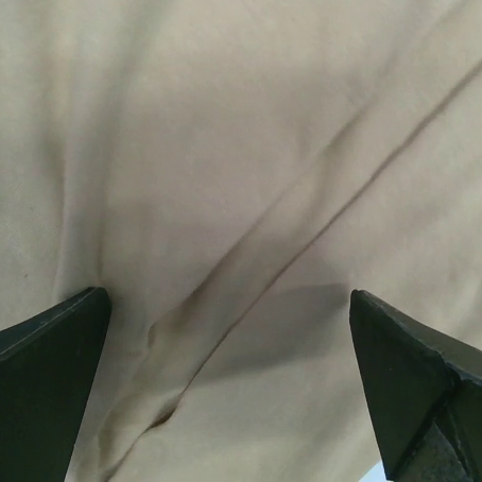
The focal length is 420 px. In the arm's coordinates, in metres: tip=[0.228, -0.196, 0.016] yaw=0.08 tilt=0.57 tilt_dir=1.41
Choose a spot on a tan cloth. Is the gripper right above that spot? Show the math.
Tan cloth: pixel (230, 150)
Spot straight below the gripper: (227, 295)
Error right in the picture ≈ 0.002 m
Error up in the picture ≈ 0.052 m
Picture right, in the arm's axes = (cos(yaw), sin(yaw)) = (cos(0.08), sin(0.08)) = (0.997, 0.080)
Picture up, in the arm's axes = (-sin(yaw), cos(yaw)) = (-0.080, 0.997)
Move = error right × picture right + error up × picture up = 0.002 × (0.997, 0.080) + 0.052 × (-0.080, 0.997) = (-0.002, 0.052) m
Target = tip + move = (0.228, -0.196) + (-0.002, 0.052) = (0.226, -0.144) m
Length of the move = √((-0.002)² + 0.052²) = 0.052 m
Lined up (within 0.02 m)? 0.052 ≥ 0.02, so no
